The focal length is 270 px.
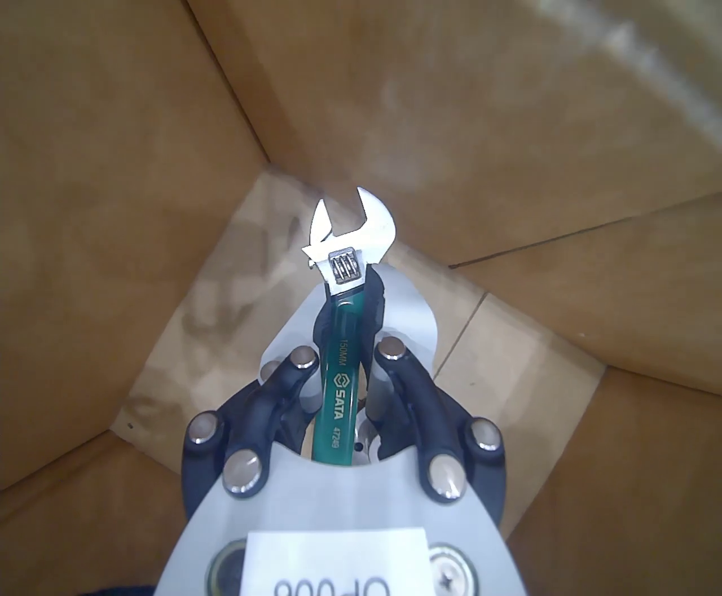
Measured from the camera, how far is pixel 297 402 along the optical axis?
0.082 meters

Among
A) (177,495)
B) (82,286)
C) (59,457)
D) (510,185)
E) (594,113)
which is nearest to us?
(594,113)

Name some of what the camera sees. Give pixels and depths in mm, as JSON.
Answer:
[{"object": "box", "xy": [508, 113], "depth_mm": 62}, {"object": "adjustable wrench", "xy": [346, 249], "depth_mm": 132}]

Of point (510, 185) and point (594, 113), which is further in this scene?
point (510, 185)

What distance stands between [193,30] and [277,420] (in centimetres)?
13.3

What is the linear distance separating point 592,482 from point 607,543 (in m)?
0.034

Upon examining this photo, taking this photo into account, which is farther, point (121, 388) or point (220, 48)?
point (121, 388)

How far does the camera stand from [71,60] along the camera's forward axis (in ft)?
0.211

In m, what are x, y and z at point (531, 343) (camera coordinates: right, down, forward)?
(0.131, 0.038, 0.183)

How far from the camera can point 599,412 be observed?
6.73 inches

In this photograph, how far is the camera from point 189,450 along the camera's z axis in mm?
65

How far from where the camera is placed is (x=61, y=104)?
6.9 centimetres

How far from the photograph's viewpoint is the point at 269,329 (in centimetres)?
18.6

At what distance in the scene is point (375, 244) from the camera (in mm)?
136

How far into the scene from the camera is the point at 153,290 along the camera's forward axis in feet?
0.505

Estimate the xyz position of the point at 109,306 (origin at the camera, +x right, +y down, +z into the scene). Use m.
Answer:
(-0.116, 0.008, 0.130)

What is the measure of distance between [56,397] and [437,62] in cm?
20.7

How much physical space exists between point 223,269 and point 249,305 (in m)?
0.031
